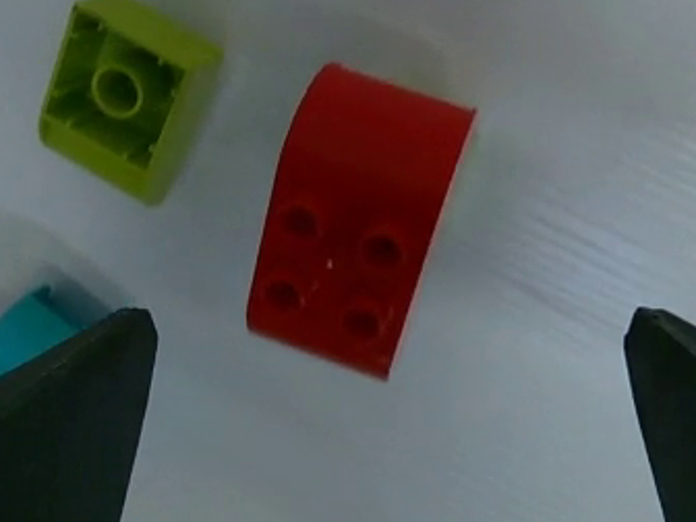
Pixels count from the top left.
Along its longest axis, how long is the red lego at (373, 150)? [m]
0.055m
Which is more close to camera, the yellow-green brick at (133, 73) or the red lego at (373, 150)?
the red lego
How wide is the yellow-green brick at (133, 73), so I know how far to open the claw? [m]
0.036m
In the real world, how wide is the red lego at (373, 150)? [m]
0.031m
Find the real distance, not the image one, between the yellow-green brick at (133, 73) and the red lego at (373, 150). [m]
0.073m
